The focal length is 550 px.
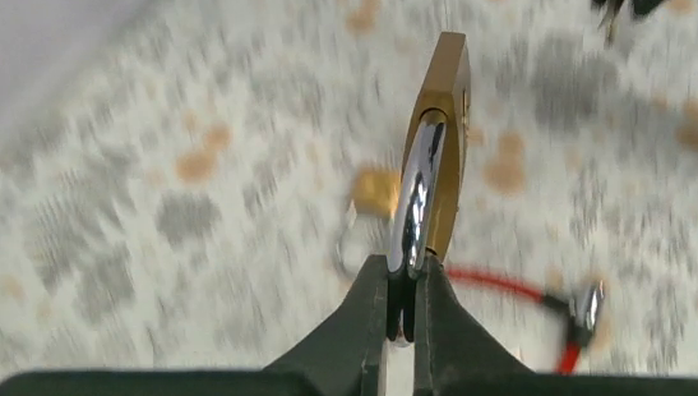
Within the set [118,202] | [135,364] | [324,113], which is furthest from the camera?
[324,113]

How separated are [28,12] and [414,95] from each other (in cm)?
40.4

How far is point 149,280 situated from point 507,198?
1.140ft

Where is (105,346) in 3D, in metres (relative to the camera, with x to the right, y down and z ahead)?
(-0.207, 0.127, 0.495)

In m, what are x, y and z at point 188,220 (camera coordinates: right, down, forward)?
(-0.153, 0.021, 0.550)

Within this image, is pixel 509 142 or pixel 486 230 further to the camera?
pixel 509 142

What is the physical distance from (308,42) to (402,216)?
1.843 ft

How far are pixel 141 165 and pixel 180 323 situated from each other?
17.8cm

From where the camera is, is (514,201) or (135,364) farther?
(514,201)

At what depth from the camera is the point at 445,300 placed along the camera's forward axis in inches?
4.12

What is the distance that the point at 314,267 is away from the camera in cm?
51.8

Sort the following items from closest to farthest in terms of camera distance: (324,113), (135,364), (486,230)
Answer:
1. (135,364)
2. (486,230)
3. (324,113)

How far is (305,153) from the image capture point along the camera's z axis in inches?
22.84

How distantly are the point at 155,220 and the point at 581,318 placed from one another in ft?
1.333

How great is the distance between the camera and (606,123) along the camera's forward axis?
57.7 cm

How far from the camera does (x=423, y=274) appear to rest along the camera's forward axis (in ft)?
0.401

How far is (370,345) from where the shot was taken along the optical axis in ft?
0.280

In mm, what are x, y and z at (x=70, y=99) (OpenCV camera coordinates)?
(-301, -108, 633)

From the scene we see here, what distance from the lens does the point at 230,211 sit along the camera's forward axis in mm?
553

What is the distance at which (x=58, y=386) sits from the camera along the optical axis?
37 millimetres

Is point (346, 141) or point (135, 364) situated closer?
point (135, 364)

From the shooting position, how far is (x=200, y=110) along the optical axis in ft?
2.019

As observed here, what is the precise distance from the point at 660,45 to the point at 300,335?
53.9 centimetres
